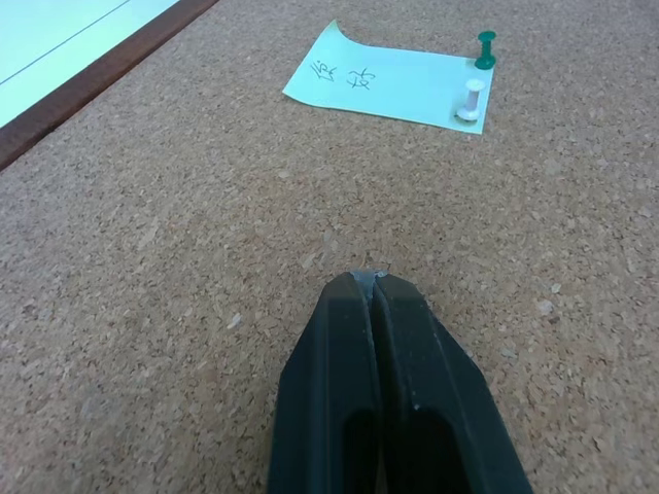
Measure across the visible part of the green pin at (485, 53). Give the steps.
Real span ≈ 1.4 cm
Endpoints: (485, 31), (485, 69)
Span in pixels = 69 - 31 = 38 px
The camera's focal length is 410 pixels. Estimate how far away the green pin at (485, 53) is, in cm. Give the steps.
Distance from the camera = focal length × real span / span in pixels = 410 × 1.4 / 38 = 15.1 cm
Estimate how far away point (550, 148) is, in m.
0.136
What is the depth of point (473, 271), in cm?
10.9
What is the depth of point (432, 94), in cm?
15.7
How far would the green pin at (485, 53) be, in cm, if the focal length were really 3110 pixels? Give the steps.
Distance from the camera = focal length × real span / span in pixels = 3110 × 1.4 / 38 = 114.6 cm
